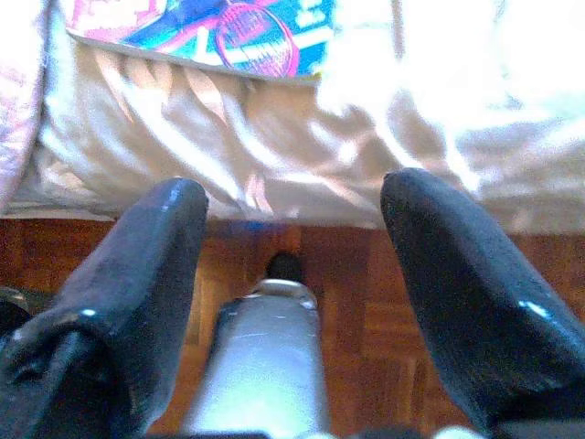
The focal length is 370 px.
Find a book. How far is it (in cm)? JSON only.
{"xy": [257, 38], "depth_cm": 22.7}
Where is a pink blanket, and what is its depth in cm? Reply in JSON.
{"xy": [23, 26], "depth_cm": 23.0}
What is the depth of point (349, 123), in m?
0.236
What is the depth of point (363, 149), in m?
0.241
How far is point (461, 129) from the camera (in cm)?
22.4
